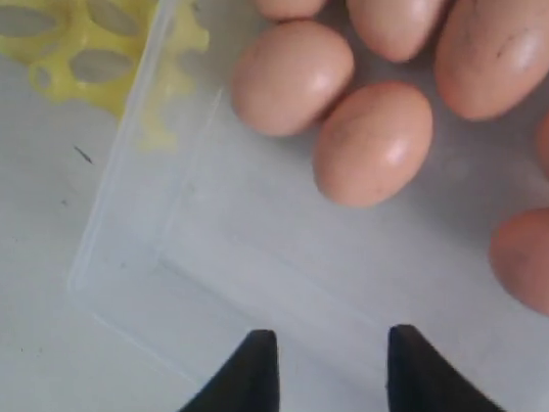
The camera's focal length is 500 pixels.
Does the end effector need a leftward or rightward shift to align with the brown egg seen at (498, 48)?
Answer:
Right
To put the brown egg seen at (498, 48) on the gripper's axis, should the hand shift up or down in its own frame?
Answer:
Up
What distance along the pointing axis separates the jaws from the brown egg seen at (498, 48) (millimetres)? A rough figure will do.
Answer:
Roughly 89 millimeters
